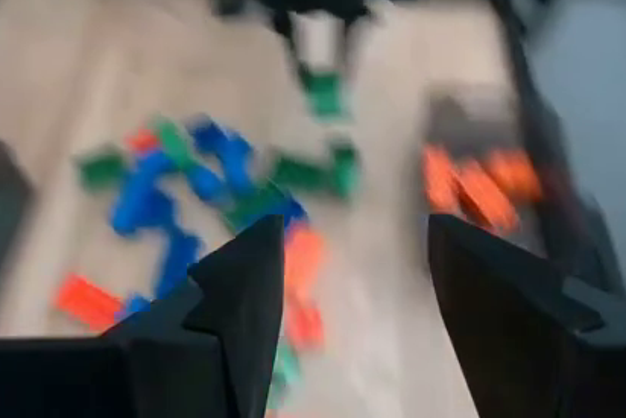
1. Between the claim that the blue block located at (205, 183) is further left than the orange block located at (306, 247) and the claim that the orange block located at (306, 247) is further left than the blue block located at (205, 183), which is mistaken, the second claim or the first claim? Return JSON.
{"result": "the second claim"}
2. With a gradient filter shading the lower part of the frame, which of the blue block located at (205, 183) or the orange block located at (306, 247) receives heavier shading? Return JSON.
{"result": "the orange block"}
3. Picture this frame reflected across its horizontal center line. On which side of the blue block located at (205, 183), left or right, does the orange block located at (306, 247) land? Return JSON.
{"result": "right"}
